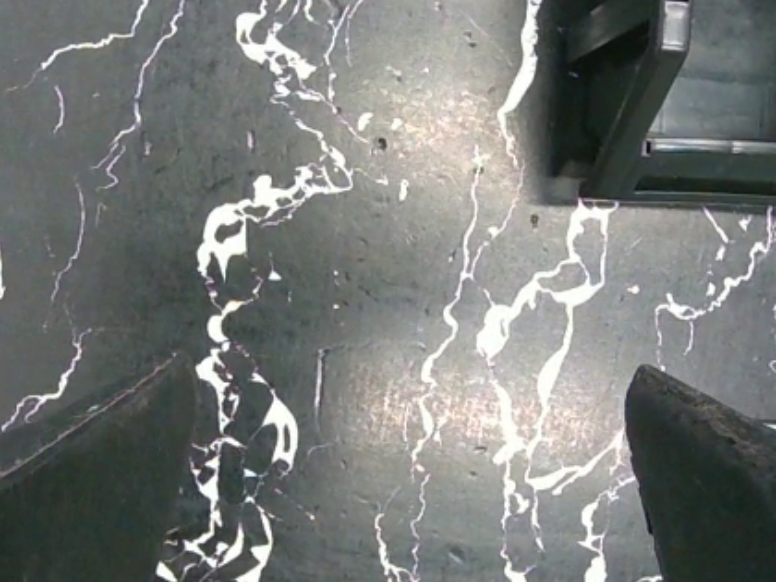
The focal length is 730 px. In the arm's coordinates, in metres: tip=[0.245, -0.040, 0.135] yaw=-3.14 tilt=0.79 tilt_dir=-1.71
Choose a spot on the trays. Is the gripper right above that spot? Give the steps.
Trays: pixel (745, 39)
Where the gripper would land: (367, 303)
Gap right in the picture ≈ 0.143 m
Gap up in the picture ≈ 0.101 m
Picture right, in the arm's axes = (cos(yaw), sin(yaw)) = (cos(-3.14), sin(-3.14)) = (-1.000, -0.002)
Picture up, in the arm's axes = (-sin(yaw), cos(yaw)) = (0.002, -1.000)
Move = gap right · picture right + gap up · picture up = 0.143 · (-1.000, -0.002) + 0.101 · (0.002, -1.000) = (-0.143, -0.101) m
Target = tip + move = (0.245, -0.040) + (-0.143, -0.101) = (0.102, -0.141) m
Length of the move = √((-0.143)² + (-0.101)²) = 0.175 m
Lined up (within 0.02 m)? 0.175 ≥ 0.02, so no
